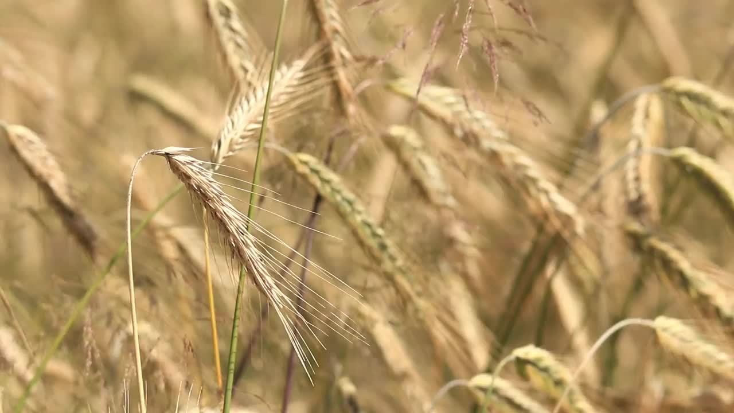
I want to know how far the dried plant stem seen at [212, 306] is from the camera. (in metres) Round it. It's about 0.60 m away.
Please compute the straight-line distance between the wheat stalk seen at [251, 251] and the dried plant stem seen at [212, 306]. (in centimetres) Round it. roughly 7 cm
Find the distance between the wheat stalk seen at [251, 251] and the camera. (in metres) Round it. Around 0.54 m.
